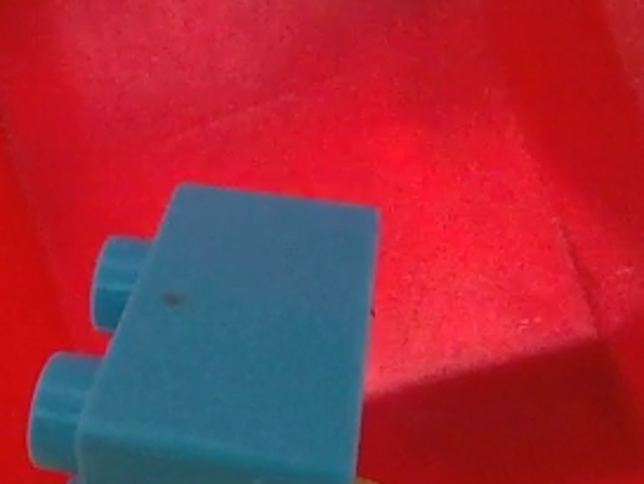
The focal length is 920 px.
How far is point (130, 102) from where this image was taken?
0.181 m

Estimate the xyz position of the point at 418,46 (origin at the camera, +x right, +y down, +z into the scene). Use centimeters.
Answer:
(1.8, -3.7, 17.6)

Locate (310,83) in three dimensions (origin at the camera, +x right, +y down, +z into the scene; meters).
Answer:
(-0.003, -0.031, 0.178)

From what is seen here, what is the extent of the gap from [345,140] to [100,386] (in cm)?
12.3

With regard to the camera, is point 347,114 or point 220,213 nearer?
point 220,213

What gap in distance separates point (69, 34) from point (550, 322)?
0.109 m

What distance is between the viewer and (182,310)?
68 millimetres

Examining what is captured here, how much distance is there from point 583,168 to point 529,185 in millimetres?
30

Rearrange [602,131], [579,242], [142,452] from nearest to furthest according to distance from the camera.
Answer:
[142,452], [602,131], [579,242]

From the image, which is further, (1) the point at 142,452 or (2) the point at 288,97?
(2) the point at 288,97

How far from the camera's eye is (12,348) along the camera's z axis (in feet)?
0.519

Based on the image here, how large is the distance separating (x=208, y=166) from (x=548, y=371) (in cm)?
7.5

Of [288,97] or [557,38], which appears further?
[288,97]

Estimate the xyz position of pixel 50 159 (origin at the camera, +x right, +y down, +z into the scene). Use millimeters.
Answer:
(-56, -17, 184)

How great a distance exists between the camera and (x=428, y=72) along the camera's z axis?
0.579 feet

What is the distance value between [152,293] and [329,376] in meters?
0.015

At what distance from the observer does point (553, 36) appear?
0.134 meters

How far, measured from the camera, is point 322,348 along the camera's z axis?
0.221ft

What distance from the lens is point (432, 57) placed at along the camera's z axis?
0.176 m

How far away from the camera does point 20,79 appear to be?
0.182m

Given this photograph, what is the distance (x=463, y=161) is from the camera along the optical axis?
0.585ft

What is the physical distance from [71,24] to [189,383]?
135 mm

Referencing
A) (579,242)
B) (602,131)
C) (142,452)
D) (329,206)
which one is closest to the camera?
(142,452)
